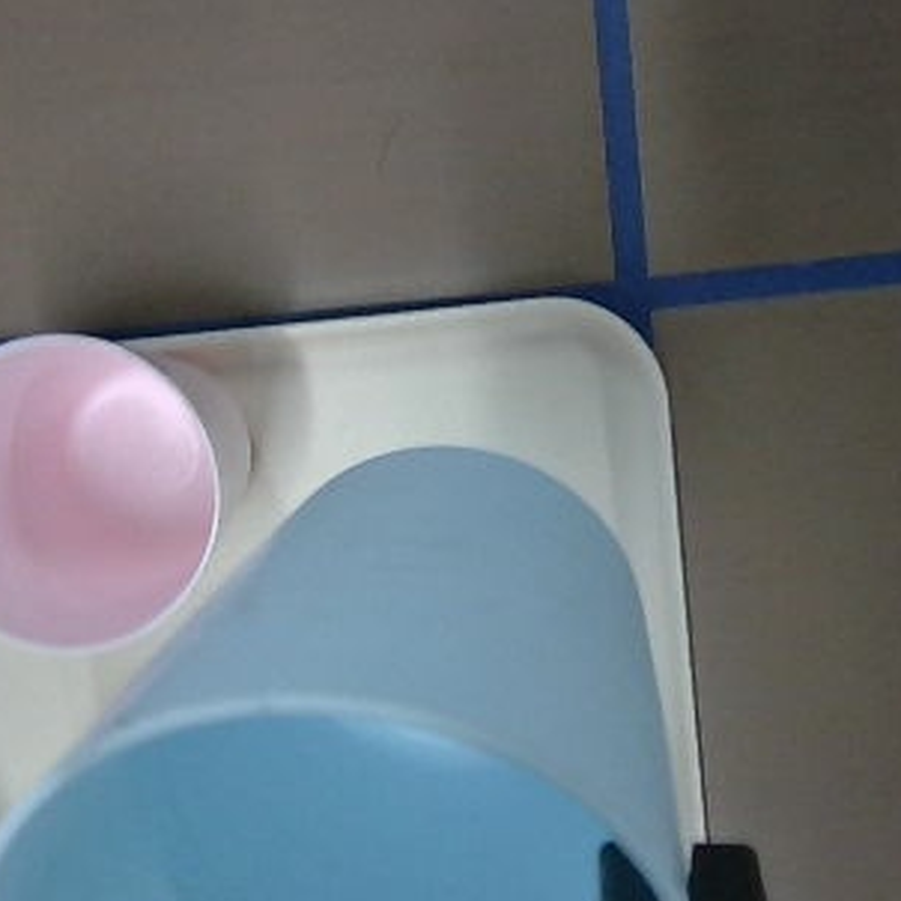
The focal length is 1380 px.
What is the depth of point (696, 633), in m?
0.45
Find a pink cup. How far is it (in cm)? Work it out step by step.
Pixel: (76, 475)
Endpoints: (27, 640), (113, 348)
Size in pixels = √((113 - 27)² + (640 - 348)²) = 304 px
Real size ≈ 8.8 cm
Depth = focal length · real size / size in pixels = 1380 · 8.8 / 304 = 39.9 cm
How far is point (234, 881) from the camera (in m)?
0.16
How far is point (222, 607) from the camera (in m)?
0.15
